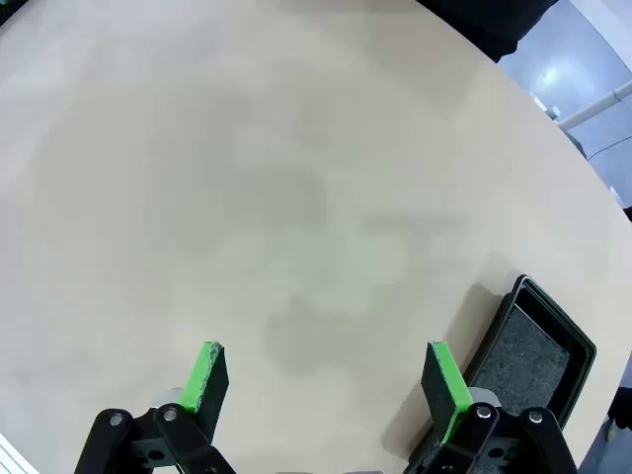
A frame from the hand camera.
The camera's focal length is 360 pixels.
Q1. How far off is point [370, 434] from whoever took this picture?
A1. Point [370, 434] sits about 24.1 cm away.

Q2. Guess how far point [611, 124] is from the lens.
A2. That's 144.7 cm.

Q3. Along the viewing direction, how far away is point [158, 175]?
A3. Roughly 24.4 cm from the viewpoint.

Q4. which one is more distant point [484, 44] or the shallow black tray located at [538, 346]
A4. My answer is point [484, 44].

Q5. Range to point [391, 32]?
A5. The camera is 29.9 cm from point [391, 32].

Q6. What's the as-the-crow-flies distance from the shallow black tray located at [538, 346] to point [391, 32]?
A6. Approximately 32.4 cm.

